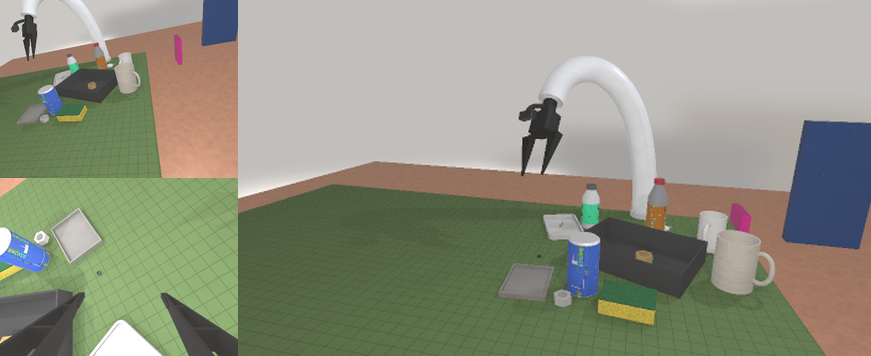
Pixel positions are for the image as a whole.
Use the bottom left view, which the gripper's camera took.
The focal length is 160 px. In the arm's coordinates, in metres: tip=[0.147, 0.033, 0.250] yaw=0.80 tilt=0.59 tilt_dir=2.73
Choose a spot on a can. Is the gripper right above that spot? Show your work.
Can: pixel (22, 251)
Where the gripper would land: (143, 304)
Offset right in the picture ~ -0.241 m
Offset up in the picture ~ 0.106 m
Picture right, in the arm's axes = (cos(yaw), sin(yaw)) = (cos(0.80), sin(0.80)) = (0.697, 0.717)
Picture up, in the arm's axes = (-sin(yaw), cos(yaw)) = (-0.717, 0.697)
Move = offset right * picture right + offset up * picture up = -0.241 * (0.697, 0.717) + 0.106 * (-0.717, 0.697) = (-0.244, -0.099) m
Goal = tip + move = (0.147, 0.033) + (-0.244, -0.099) = (-0.097, -0.066) m
Distance to move = sqrt((-0.244)**2 + (-0.099)**2) = 0.263 m
Lined up (within 0.02 m)? 0.263 >= 0.02, so no
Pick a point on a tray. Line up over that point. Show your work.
Tray: pixel (76, 236)
Where the gripper would land: (143, 304)
Offset right in the picture ~ -0.169 m
Offset up in the picture ~ 0.175 m
Picture right, in the arm's axes = (cos(yaw), sin(yaw)) = (cos(0.80), sin(0.80)) = (0.697, 0.717)
Picture up, in the arm's axes = (-sin(yaw), cos(yaw)) = (-0.717, 0.697)
Move = offset right * picture right + offset up * picture up = -0.169 * (0.697, 0.717) + 0.175 * (-0.717, 0.697) = (-0.243, 0.001) m
Goal = tip + move = (0.147, 0.033) + (-0.243, 0.001) = (-0.096, 0.034) m
Distance to move = sqrt((-0.243)**2 + 0.001**2) = 0.243 m
Lined up before the move (within 0.02 m)? 0.243 >= 0.02, so no
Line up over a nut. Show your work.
Nut: pixel (98, 271)
Where the gripper would land: (143, 304)
Offset right in the picture ~ -0.102 m
Offset up in the picture ~ 0.075 m
Picture right, in the arm's axes = (cos(yaw), sin(yaw)) = (cos(0.80), sin(0.80)) = (0.697, 0.717)
Picture up, in the arm's axes = (-sin(yaw), cos(yaw)) = (-0.717, 0.697)
Move = offset right * picture right + offset up * picture up = -0.102 * (0.697, 0.717) + 0.075 * (-0.717, 0.697) = (-0.125, -0.021) m
Goal = tip + move = (0.147, 0.033) + (-0.125, -0.021) = (0.022, 0.012) m
Distance to move = sqrt((-0.125)**2 + (-0.021)**2) = 0.127 m
Lined up before the move (within 0.02 m)? 0.127 >= 0.02, so no
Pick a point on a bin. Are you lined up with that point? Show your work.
Bin: pixel (30, 311)
Where the gripper would land: (143, 304)
Offset right in the picture ~ -0.272 m
Offset up in the picture ~ -0.014 m
Picture right, in the arm's axes = (cos(yaw), sin(yaw)) = (cos(0.80), sin(0.80)) = (0.697, 0.717)
Picture up, in the arm's axes = (-sin(yaw), cos(yaw)) = (-0.717, 0.697)
Move = offset right * picture right + offset up * picture up = -0.272 * (0.697, 0.717) + (-0.014) * (-0.717, 0.697) = (-0.180, -0.205) m
Goal = tip + move = (0.147, 0.033) + (-0.180, -0.205) = (-0.033, -0.172) m
Distance to move = sqrt((-0.180)**2 + (-0.205)**2) = 0.273 m
Lined up (within 0.02 m)? 0.273 >= 0.02, so no
